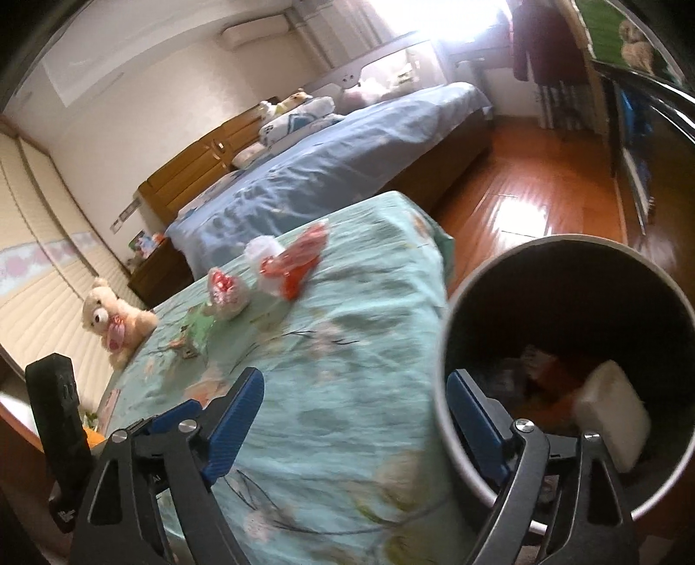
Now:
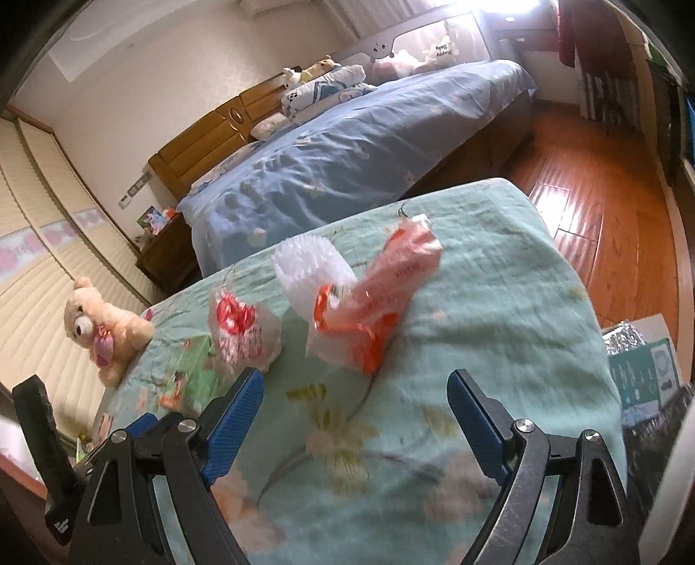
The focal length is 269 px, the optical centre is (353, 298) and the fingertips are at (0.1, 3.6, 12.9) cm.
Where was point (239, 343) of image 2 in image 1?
[224, 295]
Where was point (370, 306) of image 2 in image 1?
[287, 262]
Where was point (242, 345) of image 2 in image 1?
[226, 295]
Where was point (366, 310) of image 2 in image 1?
[285, 264]
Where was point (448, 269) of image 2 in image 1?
[339, 247]
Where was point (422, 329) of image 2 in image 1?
[318, 276]
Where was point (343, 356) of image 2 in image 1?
[276, 290]
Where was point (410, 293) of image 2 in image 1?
[310, 256]
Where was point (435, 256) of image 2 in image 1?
[324, 237]
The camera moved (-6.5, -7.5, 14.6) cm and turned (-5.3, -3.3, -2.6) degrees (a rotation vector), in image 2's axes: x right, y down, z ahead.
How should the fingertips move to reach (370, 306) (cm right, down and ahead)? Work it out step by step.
Match in image 1: (287, 262)
Lens distortion: small
Corrected for the turn = (287, 262) rotated by (5.3, 3.3, 2.6) degrees = (304, 234)
Shift in y = 234 - 306 = -72 px
Pixels from centre = 234 - 298 = -64 px
Depth = (focal length * move down - pixels from centre * move ahead) / shift = (269 * (-7.5) - (-64) * 14.6) / (-72) = (-2017.5 - (-934.4)) / (-72) = -1083.1 / (-72) = 15.0 cm
Right of the camera = (x - centre x) * depth / focal length = (370 - 353) * 15.0 / 269 = 0.9 cm
Down from the camera = (y - centre y) * depth / focal length = (306 - 298) * 15.0 / 269 = 0.4 cm
From the fingertips = (right, down, depth) - fingertips = (0.9, 0.4, 15.0) - (0.1, 3.6, 12.9) = (0.8, -3.2, 2.1) cm
Between the fingers? no
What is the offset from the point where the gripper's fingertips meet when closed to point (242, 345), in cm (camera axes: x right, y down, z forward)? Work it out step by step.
Match in image 1: (226, 295)
Lens distortion: small
Corrected for the turn = (226, 295) rotated by (5.3, 3.3, 2.6) degrees = (245, 265)
Shift in y = 265 - 345 = -80 px
Pixels from centre = 265 - 298 = -33 px
Depth = (focal length * move down - pixels from centre * move ahead) / shift = (269 * (-7.5) - (-33) * 14.6) / (-80) = (-2017.5 - (-481.8)) / (-80) = -1535.7 / (-80) = 19.2 cm
Right of the camera ~ -8.5 cm
Down from the camera ~ 3.6 cm
From the fingertips = (right, down, depth) - fingertips = (-8.5, 3.6, 19.2) - (0.1, 3.6, 12.9) = (-8.6, 0.0, 6.3) cm
Between the fingers? no
